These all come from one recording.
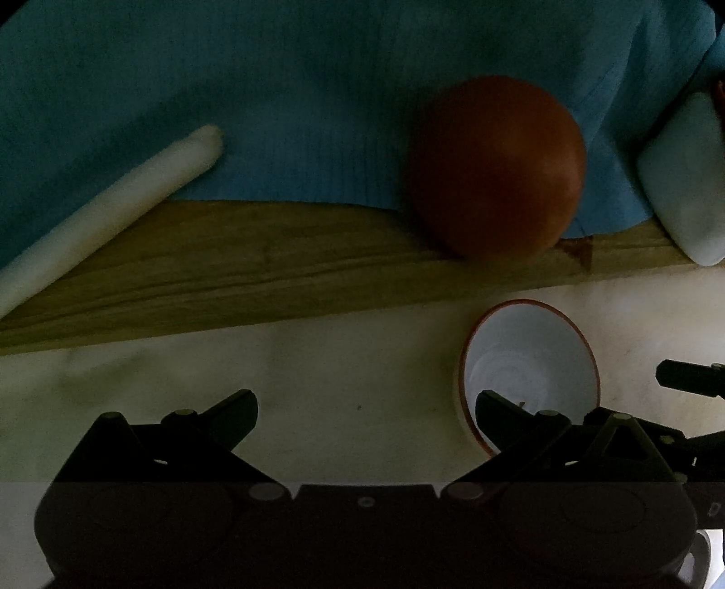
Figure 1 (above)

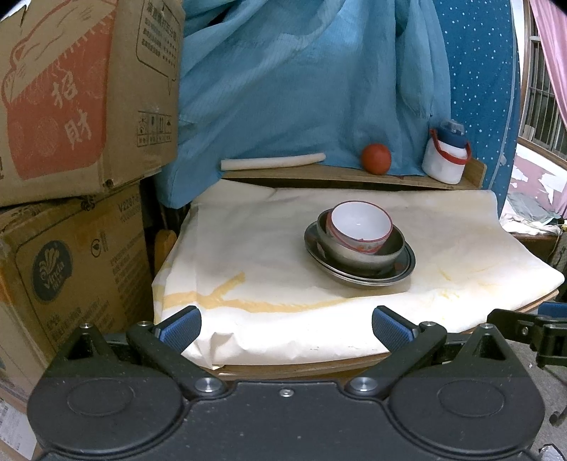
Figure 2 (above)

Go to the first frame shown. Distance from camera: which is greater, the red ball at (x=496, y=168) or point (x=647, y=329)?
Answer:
Point (x=647, y=329)
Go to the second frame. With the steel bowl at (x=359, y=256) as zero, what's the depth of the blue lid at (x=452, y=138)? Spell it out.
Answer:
One hundred ninety-eight millimetres
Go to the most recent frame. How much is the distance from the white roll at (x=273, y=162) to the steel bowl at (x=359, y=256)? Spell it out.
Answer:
Two hundred eighty-six millimetres
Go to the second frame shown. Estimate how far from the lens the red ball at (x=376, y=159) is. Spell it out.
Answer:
Five hundred thirty-one millimetres
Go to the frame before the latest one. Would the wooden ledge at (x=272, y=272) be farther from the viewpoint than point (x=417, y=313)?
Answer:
No
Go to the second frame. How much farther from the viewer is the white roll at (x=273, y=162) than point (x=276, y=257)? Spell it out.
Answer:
One hundred thirty-three millimetres
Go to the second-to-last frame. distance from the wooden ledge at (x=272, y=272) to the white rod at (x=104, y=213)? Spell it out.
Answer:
Eighty millimetres
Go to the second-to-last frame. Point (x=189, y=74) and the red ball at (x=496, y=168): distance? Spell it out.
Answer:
One hundred twenty-five millimetres
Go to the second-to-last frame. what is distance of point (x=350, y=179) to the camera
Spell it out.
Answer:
One hundred thirty-nine millimetres
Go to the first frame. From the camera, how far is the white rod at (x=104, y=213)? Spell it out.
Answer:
One hundred four millimetres
